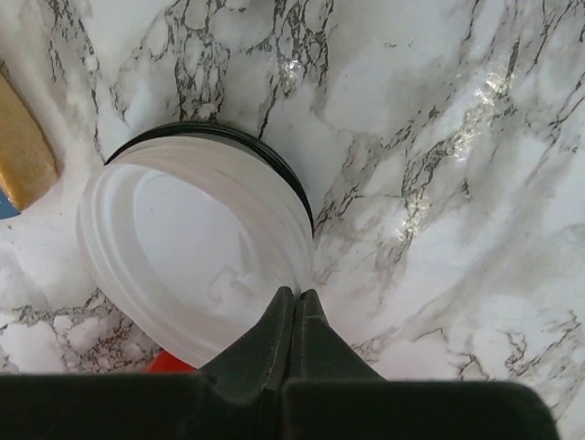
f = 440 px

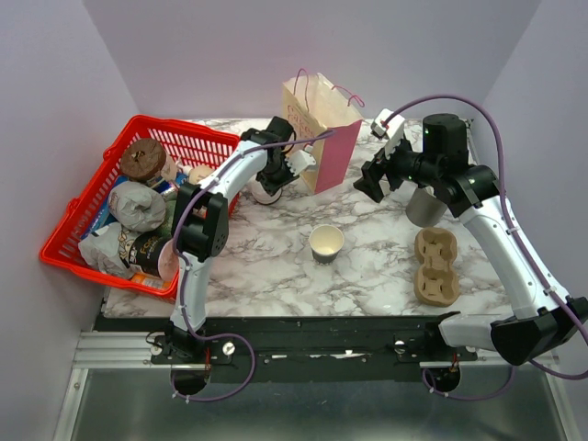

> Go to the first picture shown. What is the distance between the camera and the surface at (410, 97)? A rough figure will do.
7 in.
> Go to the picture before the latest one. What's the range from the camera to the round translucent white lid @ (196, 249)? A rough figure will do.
7 in.
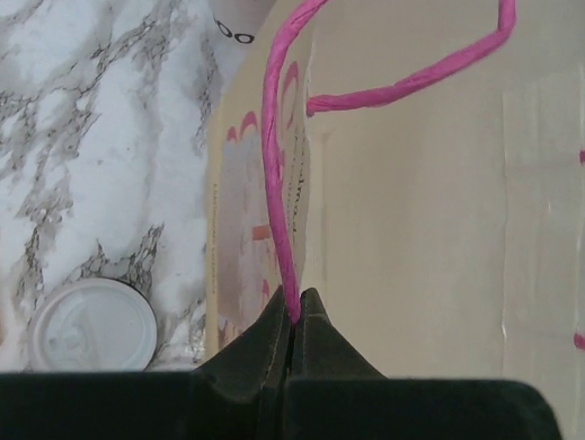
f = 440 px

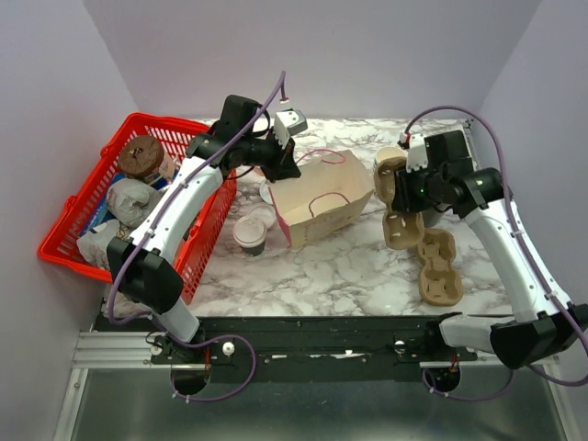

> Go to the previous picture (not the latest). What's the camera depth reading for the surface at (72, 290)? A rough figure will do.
14 in.
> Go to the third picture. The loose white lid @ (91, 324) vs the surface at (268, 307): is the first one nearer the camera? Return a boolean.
False
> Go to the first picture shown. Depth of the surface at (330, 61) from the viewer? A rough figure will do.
7 in.
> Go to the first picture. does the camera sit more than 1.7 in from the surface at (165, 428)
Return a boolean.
False
